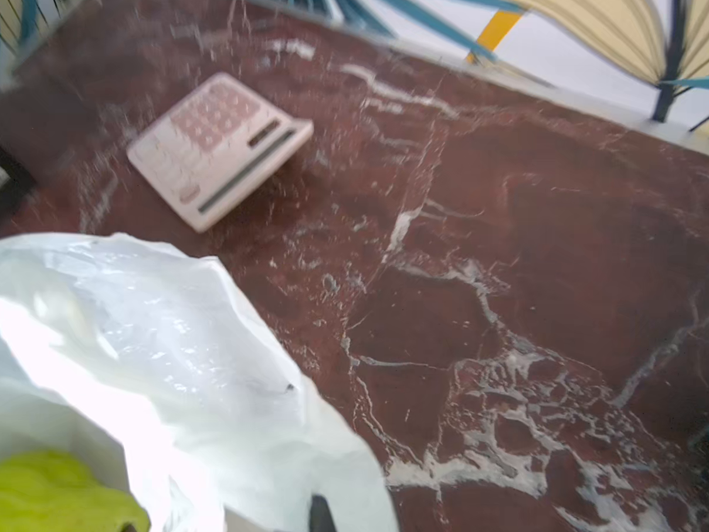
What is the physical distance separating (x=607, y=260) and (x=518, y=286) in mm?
65

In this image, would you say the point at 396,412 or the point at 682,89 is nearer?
the point at 396,412

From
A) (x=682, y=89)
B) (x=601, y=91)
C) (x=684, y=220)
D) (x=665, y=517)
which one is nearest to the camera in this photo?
(x=665, y=517)

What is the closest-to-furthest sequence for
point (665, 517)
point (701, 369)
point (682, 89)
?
point (665, 517) < point (701, 369) < point (682, 89)

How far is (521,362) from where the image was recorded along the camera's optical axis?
11.06 inches

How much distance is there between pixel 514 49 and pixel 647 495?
339 millimetres

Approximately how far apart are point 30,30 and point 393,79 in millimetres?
488

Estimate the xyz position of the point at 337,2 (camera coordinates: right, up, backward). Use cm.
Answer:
(-2.1, 25.8, -43.3)

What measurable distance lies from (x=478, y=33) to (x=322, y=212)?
219mm

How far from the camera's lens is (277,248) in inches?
12.46

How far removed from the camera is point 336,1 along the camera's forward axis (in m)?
0.43

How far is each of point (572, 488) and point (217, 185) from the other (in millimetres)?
308

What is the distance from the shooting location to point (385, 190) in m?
0.34

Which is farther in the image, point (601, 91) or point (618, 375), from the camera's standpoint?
point (601, 91)

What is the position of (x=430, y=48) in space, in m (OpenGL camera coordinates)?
(0.069, 0.194, -0.408)

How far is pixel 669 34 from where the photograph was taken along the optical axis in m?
0.33

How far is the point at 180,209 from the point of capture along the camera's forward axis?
0.984 feet

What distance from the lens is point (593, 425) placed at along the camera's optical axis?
0.27 meters

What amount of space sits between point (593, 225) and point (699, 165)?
96mm

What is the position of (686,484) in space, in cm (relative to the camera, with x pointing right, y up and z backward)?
(19.1, -12.0, -25.3)

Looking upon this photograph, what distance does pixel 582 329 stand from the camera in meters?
0.29

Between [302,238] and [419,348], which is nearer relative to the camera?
[419,348]

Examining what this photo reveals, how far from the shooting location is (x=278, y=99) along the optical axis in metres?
0.38
